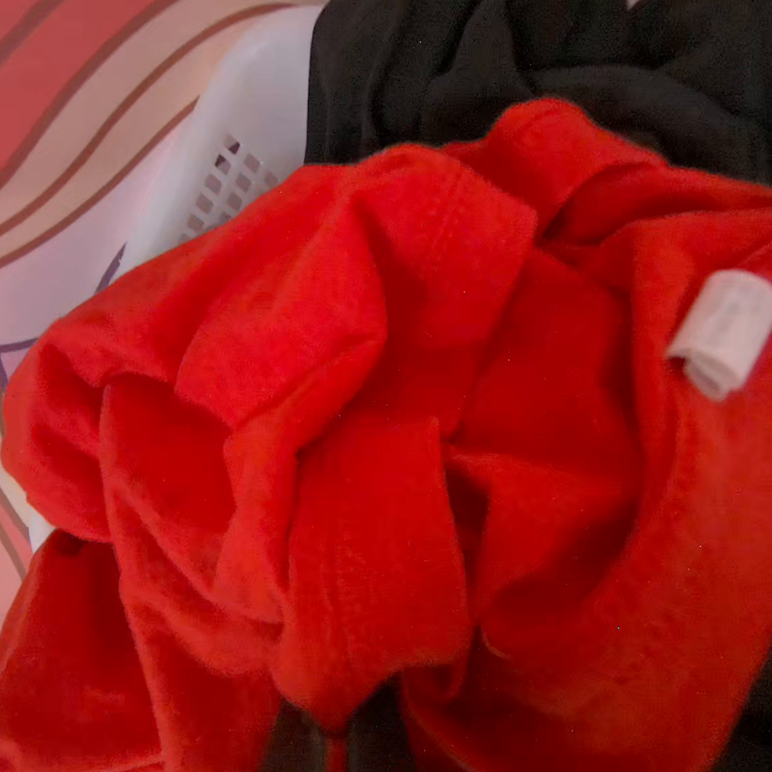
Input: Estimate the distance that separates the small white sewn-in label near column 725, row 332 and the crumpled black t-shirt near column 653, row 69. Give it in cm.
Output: 9.4 centimetres.
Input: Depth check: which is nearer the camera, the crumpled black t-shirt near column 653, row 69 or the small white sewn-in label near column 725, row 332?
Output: The small white sewn-in label.
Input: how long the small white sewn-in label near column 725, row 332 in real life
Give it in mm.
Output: 20 millimetres.
